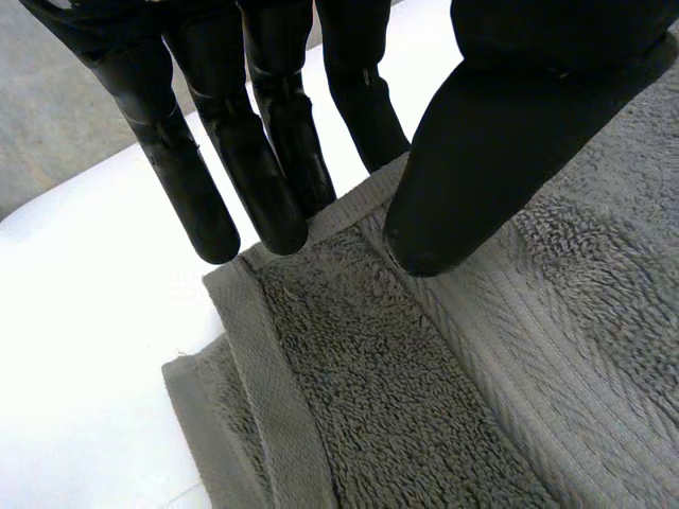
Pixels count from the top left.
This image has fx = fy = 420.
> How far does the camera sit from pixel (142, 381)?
Depth: 24.3 centimetres.
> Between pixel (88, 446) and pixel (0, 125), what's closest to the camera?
Going with pixel (88, 446).
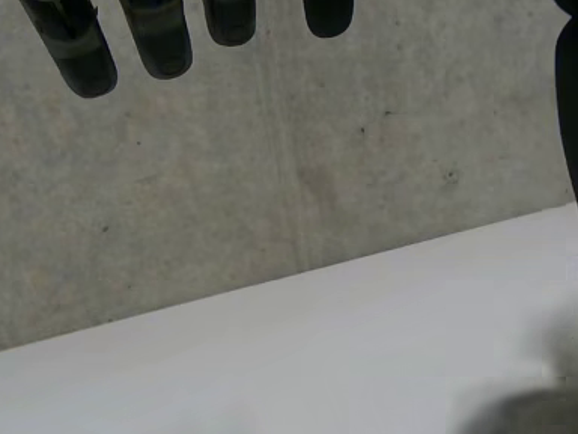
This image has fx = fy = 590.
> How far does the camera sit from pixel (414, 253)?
Depth: 69.8 centimetres.
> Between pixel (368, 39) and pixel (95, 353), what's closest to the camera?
Going with pixel (95, 353).
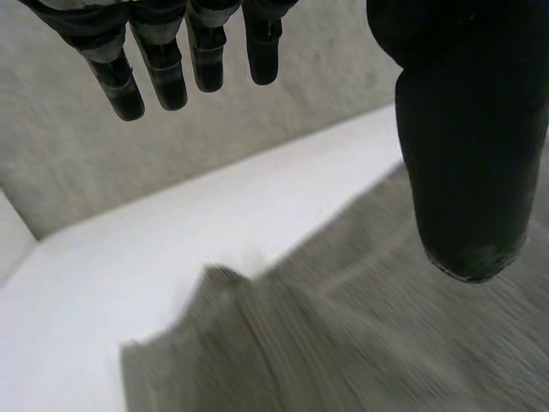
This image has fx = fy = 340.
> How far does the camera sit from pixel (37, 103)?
Depth: 60.1 centimetres.
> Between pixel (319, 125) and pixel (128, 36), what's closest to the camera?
Going with pixel (128, 36).
